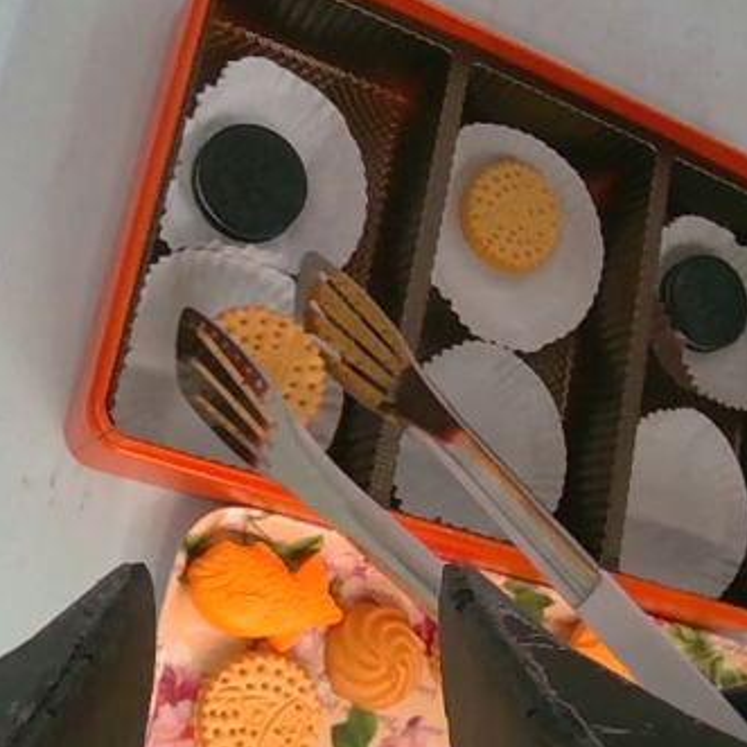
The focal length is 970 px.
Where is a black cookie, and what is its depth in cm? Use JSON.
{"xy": [249, 172], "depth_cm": 37.7}
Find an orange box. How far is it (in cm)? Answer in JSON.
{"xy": [416, 71], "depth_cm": 39.6}
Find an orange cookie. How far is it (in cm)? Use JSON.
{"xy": [256, 707], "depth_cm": 35.5}
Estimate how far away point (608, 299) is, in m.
0.423
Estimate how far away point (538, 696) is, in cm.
9.2
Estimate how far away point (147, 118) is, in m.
0.380
